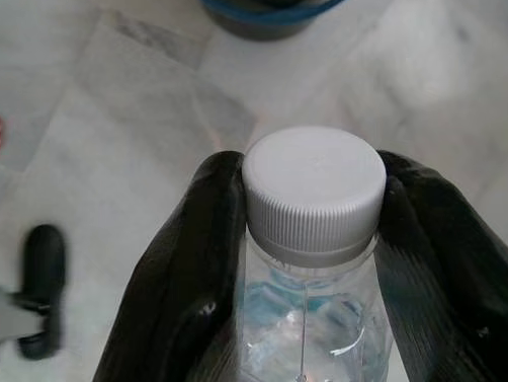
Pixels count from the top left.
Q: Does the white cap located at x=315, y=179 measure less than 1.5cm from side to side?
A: No
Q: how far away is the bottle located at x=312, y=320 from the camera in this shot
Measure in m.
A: 0.097m
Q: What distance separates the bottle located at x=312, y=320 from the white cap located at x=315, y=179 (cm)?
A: 3.9cm
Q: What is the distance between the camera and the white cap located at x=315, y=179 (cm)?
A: 8.1cm
